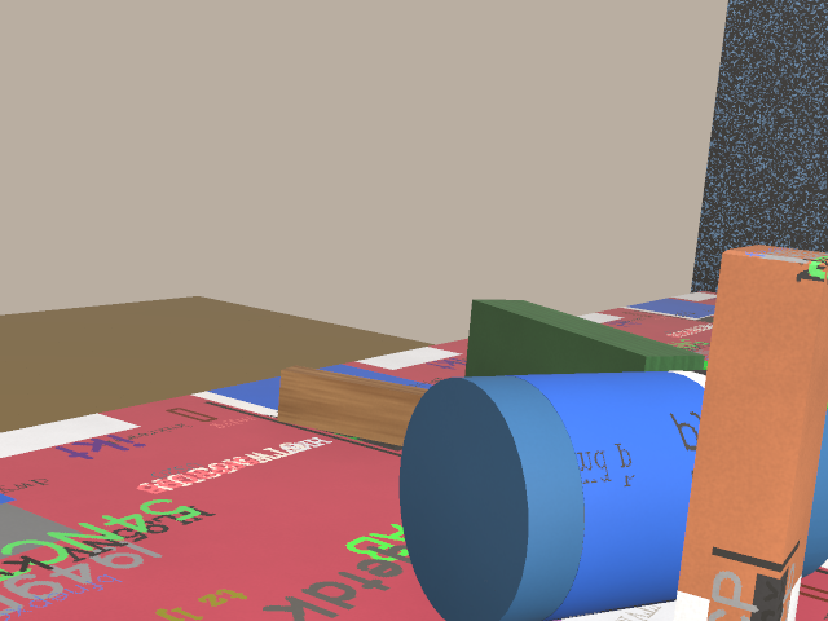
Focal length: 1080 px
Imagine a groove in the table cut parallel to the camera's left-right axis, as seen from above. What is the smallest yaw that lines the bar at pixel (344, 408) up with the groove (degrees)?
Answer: 23°
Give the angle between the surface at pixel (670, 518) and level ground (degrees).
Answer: 84°
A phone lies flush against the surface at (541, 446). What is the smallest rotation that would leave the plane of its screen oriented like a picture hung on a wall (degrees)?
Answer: 42°
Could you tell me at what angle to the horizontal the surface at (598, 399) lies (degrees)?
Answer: 23°
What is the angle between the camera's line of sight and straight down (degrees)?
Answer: 81°
